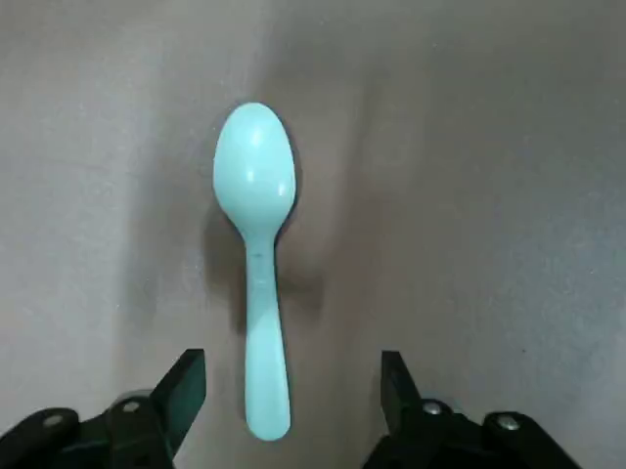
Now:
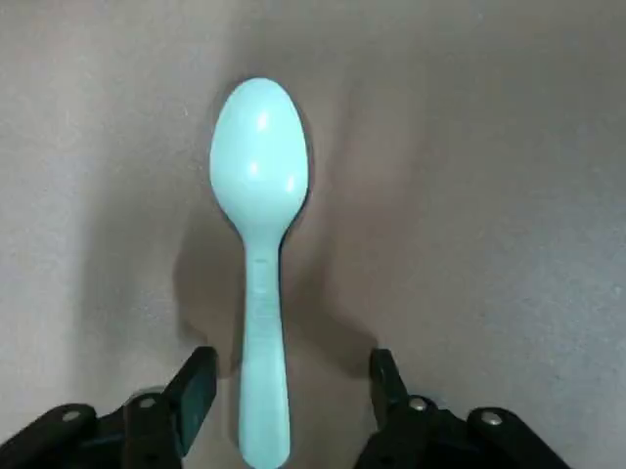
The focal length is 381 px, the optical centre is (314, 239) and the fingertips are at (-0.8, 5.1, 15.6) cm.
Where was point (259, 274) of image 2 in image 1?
[257, 266]
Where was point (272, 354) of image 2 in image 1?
[271, 333]
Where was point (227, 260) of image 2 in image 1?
[231, 254]
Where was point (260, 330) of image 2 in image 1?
[260, 314]
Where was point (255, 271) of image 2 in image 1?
[254, 264]
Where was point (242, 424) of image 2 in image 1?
[247, 394]
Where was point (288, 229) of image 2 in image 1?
[280, 228]
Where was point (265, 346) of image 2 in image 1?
[265, 326]
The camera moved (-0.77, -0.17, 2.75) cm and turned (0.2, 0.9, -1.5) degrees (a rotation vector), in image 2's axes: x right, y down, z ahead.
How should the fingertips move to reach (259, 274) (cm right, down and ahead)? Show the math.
Match in image 1: (257, 266)
Lens distortion: small
Corrected for the turn = (257, 266) rotated by (-0.2, -0.9, 1.5) degrees = (250, 266)
Parallax in x = 250 - 259 = -9 px, too small to triangulate
Depth by eye: about 13.8 cm
Right of the camera = (x - centre x) * depth / focal length = (259 - 314) * 13.8 / 381 = -2.0 cm
Down from the camera = (y - centre y) * depth / focal length = (274 - 239) * 13.8 / 381 = 1.3 cm
Offset = (right, down, depth) - fingertips = (-2.0, 1.3, 13.8) - (-0.8, 5.1, 15.6) = (-1.2, -3.8, -1.8) cm
Is that point where the fingertips would close? no
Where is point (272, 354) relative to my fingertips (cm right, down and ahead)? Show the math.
Match in image 1: (271, 333)
Lens distortion: small
Corrected for the turn = (271, 333) rotated by (-0.2, -0.9, 1.5) degrees = (262, 333)
Parallax in y = 333 - 354 = -21 px
Pixels from centre = 333 - 239 = 94 px
Depth = (focal length * move down - pixels from centre * move ahead) / parallax = (381 * (-0.17) - 94 * 2.75) / (-21) = (-64.77 - 258.5) / (-21) = -323.27 / (-21) = 15.4 cm
Right of the camera = (x - centre x) * depth / focal length = (272 - 314) * 15.4 / 381 = -1.7 cm
Down from the camera = (y - centre y) * depth / focal length = (354 - 239) * 15.4 / 381 = 4.6 cm
Offset = (right, down, depth) - fingertips = (-1.7, 4.6, 15.4) - (-0.8, 5.1, 15.6) = (-0.9, -0.5, -0.2) cm
Is that point where the fingertips would close? yes
